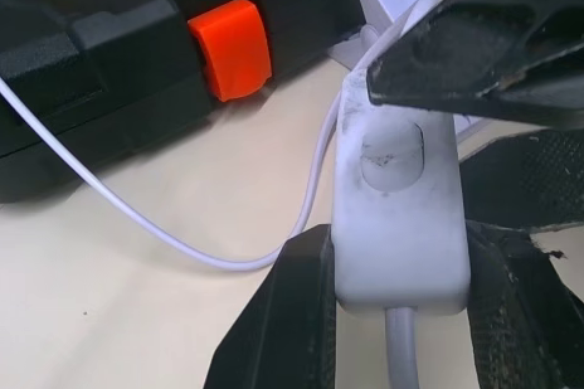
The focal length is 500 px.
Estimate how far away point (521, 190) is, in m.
0.134
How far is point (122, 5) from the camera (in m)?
0.185
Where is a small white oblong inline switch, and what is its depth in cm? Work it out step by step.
Position in the image: (392, 154)
Endpoints: (361, 155), (423, 155)
Size in the image = 423 − 361 = 62 px
Actual size ≈ 1.1 cm
Distance = focal length × actual size / size in the image = 500 × 1.1 / 62 = 8.9 cm
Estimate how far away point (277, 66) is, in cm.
23.9
